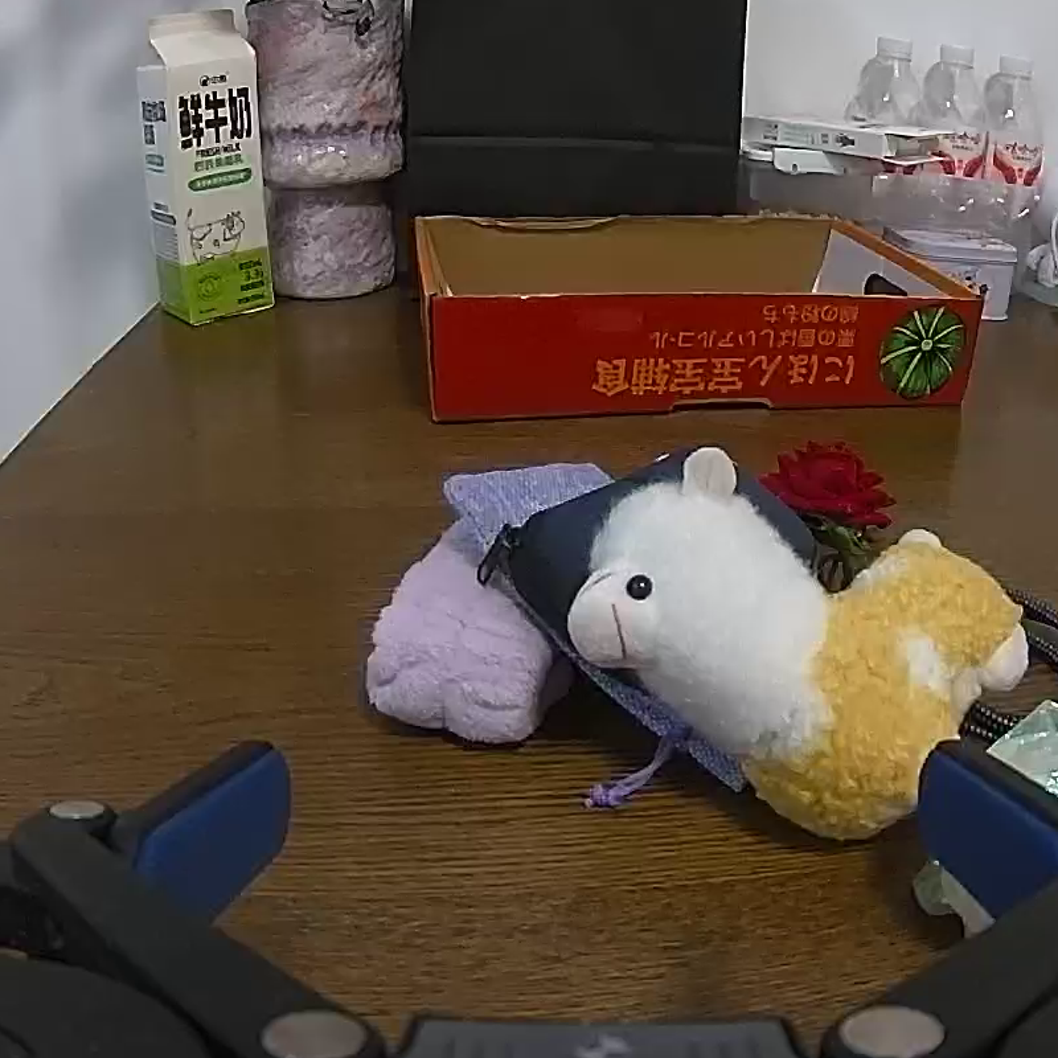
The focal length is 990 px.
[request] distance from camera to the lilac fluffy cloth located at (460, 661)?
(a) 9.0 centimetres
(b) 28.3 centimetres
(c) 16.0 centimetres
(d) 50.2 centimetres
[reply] (b) 28.3 centimetres
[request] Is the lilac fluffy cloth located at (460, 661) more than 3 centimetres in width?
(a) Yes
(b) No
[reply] (a) Yes
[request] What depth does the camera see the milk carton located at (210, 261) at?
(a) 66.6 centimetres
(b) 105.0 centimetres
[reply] (a) 66.6 centimetres
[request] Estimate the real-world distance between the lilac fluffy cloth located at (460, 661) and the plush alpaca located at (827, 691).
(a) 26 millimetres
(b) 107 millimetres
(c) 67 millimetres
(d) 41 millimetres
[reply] (b) 107 millimetres
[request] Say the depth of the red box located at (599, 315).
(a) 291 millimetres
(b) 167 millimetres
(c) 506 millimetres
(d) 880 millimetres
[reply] (c) 506 millimetres
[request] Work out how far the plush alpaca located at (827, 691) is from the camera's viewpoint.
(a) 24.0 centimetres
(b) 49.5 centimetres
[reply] (a) 24.0 centimetres
